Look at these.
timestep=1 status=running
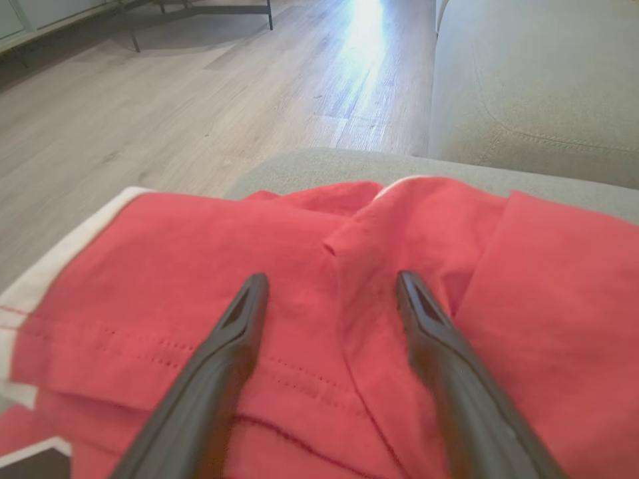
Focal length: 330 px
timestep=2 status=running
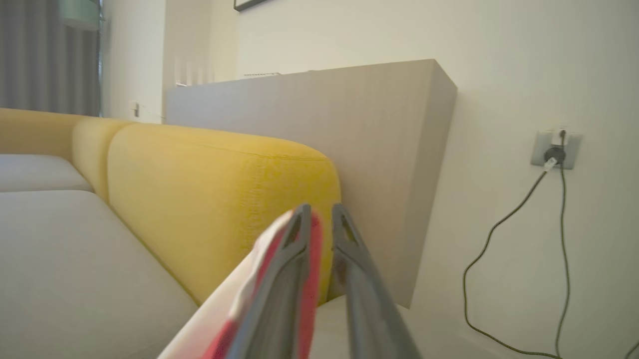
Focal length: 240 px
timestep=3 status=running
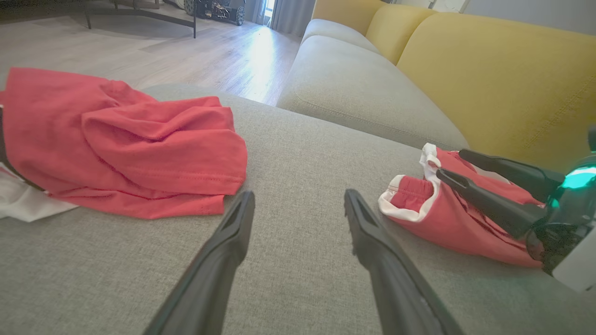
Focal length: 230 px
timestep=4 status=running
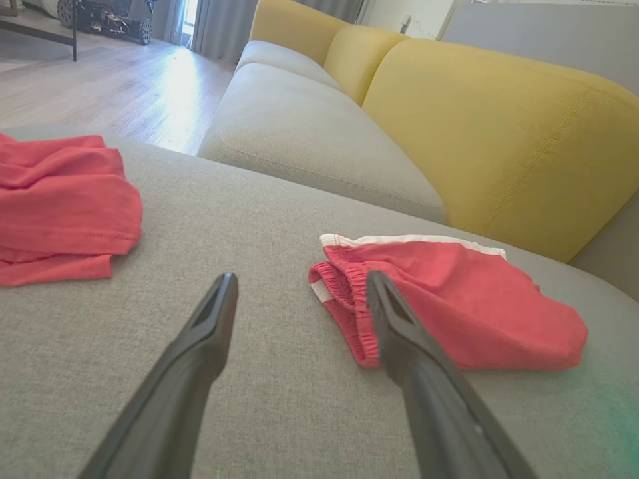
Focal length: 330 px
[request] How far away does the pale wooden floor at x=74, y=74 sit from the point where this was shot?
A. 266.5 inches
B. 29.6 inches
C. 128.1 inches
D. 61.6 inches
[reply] D.
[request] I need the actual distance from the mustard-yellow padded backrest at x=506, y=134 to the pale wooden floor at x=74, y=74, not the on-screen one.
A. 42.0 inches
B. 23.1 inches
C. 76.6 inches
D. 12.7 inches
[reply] C.
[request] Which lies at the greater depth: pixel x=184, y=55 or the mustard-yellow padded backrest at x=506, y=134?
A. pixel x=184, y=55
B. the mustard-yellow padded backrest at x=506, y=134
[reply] A.
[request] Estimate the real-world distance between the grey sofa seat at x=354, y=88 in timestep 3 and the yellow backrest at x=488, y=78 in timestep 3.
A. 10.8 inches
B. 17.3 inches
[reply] B.
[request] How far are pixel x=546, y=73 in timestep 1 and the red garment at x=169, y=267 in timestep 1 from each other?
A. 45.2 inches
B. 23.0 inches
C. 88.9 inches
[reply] B.
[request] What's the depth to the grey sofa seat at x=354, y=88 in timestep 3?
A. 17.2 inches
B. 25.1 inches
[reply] B.
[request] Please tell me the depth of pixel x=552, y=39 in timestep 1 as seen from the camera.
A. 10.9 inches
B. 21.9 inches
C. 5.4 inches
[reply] B.
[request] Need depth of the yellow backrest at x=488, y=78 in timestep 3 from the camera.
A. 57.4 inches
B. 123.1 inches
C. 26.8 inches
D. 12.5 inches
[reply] C.
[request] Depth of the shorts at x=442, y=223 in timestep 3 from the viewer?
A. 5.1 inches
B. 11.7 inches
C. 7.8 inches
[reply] C.
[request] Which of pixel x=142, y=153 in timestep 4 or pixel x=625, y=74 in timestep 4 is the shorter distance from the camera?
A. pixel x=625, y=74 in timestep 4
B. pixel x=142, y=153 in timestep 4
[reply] B.
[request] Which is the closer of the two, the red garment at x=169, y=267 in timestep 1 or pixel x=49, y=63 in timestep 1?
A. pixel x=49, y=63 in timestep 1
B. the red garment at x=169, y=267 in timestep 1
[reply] B.
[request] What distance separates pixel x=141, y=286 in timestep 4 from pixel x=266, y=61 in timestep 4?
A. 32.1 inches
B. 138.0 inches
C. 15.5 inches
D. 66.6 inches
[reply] D.
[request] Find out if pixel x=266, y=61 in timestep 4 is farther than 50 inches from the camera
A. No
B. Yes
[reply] B.
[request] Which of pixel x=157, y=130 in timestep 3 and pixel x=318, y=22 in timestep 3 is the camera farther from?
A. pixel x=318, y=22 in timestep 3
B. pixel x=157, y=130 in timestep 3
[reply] A.
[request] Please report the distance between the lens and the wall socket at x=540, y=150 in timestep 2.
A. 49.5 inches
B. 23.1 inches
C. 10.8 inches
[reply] B.
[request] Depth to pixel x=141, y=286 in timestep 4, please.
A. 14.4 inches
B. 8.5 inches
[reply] B.
